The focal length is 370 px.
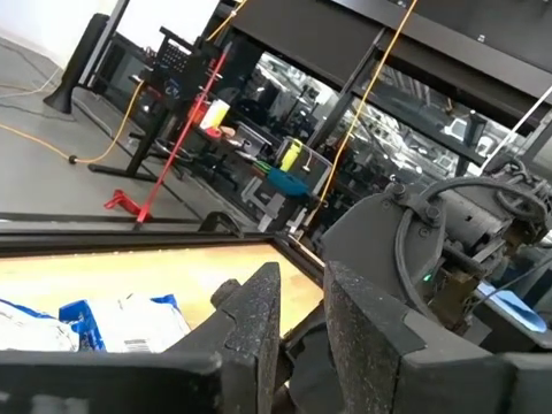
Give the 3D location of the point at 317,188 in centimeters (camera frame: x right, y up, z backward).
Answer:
(29.5, 13.3, -265.4)

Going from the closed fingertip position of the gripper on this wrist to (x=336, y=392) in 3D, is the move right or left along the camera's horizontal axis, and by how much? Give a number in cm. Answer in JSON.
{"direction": "right", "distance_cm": 3.3}

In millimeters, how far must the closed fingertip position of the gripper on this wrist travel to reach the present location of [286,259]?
701

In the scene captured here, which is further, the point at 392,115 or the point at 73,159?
the point at 392,115

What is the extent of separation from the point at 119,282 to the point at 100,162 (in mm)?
2555

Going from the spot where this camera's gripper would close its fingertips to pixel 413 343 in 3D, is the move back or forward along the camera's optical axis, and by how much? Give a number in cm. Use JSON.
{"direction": "back", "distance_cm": 4.8}

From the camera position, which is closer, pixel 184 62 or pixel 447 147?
pixel 184 62

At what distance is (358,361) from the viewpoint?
0.076 metres

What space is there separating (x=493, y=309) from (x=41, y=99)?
132.86 inches

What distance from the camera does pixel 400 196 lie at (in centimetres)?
22.4

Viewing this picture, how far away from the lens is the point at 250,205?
10.448 ft

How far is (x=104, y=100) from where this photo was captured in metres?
3.622

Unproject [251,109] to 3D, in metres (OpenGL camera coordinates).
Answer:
(-0.245, 0.951, -3.656)

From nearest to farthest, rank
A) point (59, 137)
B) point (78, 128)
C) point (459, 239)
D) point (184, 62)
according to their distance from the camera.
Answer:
point (459, 239) → point (184, 62) → point (59, 137) → point (78, 128)

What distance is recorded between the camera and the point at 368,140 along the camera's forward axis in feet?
11.625

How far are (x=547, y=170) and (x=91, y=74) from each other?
428.8 centimetres

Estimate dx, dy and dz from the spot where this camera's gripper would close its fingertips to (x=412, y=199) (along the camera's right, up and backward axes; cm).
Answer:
(7.3, 2.5, -11.2)

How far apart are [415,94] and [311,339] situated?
3592 millimetres

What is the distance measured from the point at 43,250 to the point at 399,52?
3.502 m

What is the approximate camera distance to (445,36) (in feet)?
10.138

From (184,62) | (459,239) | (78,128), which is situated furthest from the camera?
(78,128)

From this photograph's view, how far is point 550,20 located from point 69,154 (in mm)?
3633

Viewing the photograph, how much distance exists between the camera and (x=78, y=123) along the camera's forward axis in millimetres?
3059

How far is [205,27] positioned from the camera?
337.6 cm

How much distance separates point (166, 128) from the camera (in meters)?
3.227

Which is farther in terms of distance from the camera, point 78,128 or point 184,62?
point 78,128

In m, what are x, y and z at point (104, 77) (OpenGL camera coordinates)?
(-1.674, 1.258, -3.567)
